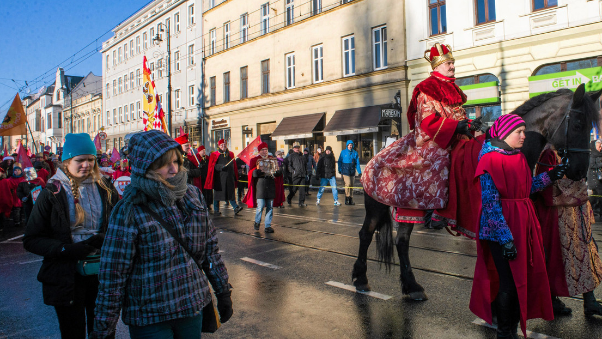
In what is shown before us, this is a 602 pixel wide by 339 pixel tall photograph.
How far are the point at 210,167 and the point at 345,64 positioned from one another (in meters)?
13.0

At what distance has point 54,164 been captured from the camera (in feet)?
54.6

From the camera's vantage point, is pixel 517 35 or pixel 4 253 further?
pixel 517 35

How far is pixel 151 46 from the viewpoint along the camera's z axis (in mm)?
42704

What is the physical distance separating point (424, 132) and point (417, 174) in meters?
0.44

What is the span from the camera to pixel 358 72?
73.5 ft

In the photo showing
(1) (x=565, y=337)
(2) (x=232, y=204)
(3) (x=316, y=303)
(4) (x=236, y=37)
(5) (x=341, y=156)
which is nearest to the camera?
(1) (x=565, y=337)

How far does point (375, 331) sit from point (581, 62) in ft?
50.8

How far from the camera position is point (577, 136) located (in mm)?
3809

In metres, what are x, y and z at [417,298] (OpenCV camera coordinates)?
(1.25, 1.38, 4.58)

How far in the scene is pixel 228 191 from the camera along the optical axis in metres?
12.5

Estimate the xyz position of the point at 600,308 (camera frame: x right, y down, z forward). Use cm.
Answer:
(278, 129, 397)

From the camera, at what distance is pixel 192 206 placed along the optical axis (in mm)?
2409

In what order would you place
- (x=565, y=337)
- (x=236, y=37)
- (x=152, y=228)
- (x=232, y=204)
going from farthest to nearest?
1. (x=236, y=37)
2. (x=232, y=204)
3. (x=565, y=337)
4. (x=152, y=228)

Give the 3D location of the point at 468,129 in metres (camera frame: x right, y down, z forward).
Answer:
(1.54, -0.36, 3.97)

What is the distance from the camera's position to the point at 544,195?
3997 mm

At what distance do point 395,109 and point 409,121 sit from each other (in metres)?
15.2

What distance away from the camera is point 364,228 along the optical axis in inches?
203

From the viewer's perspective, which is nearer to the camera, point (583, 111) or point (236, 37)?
point (583, 111)

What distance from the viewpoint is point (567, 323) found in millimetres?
3888

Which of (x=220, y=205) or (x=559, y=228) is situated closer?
(x=559, y=228)

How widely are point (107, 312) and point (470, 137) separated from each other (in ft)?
11.3

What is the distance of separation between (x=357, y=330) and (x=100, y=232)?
92.4 inches
